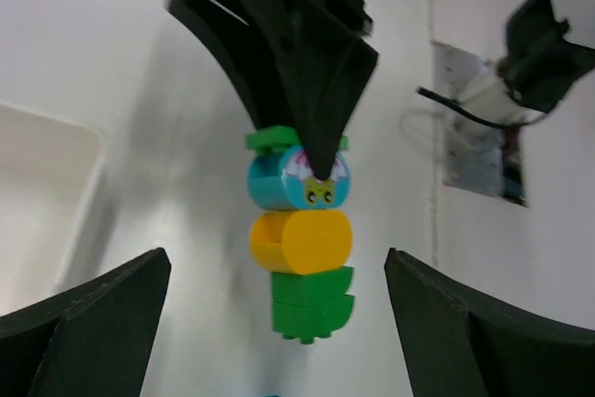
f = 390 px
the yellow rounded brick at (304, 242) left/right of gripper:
right
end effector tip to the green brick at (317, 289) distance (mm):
95
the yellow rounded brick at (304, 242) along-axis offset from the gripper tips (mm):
54
